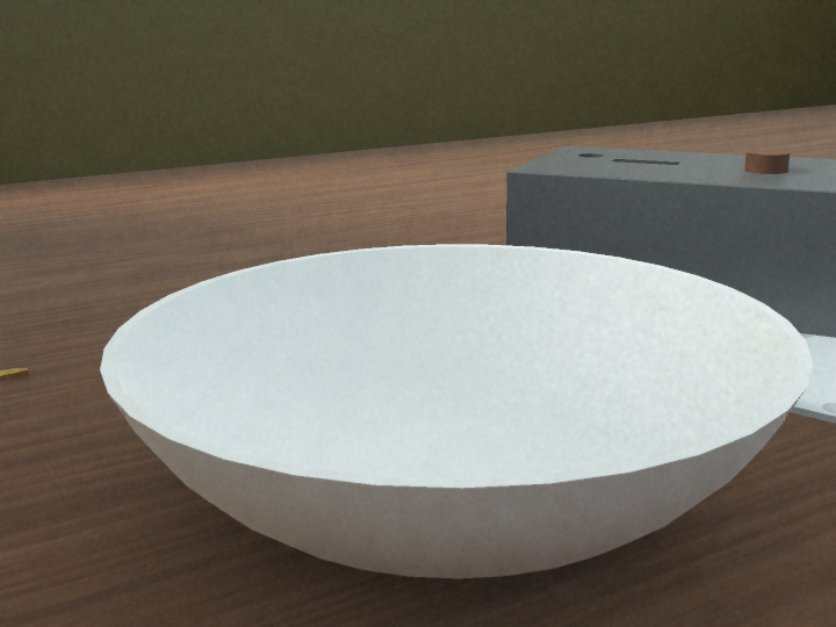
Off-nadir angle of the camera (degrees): 72 degrees
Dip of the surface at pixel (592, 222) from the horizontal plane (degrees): 90 degrees
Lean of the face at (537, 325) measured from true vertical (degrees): 41 degrees
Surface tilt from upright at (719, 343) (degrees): 32 degrees
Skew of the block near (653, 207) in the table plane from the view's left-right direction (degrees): 26 degrees
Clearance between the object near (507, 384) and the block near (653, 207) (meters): 0.077 meters
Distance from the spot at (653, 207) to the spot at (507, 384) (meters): 0.116 meters
